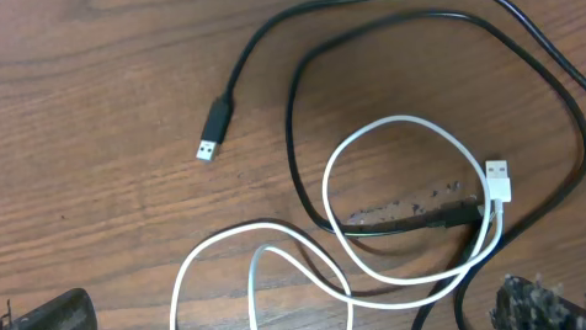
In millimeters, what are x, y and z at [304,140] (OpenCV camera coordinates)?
(8, -16, 265)

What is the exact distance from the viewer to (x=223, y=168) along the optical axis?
0.871 feet

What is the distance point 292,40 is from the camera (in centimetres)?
27.8

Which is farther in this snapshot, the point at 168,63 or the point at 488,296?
the point at 168,63

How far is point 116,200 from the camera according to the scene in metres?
0.266

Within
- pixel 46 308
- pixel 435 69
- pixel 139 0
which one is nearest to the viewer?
pixel 46 308

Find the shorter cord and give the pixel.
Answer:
[401, 120]

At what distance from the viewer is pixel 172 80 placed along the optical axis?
0.912ft

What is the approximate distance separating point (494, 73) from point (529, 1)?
2.19 inches

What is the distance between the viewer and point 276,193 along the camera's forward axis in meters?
0.261

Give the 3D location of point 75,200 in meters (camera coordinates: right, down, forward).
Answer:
(-0.148, 0.024, 0.268)

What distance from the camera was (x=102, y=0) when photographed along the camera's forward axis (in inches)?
11.47

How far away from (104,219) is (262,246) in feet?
0.359

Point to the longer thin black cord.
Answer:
(217, 120)

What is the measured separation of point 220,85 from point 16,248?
0.179m

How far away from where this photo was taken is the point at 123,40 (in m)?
0.285

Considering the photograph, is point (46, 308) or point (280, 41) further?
point (280, 41)

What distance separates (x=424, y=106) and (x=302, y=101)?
0.080m

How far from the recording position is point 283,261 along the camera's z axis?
25.3cm
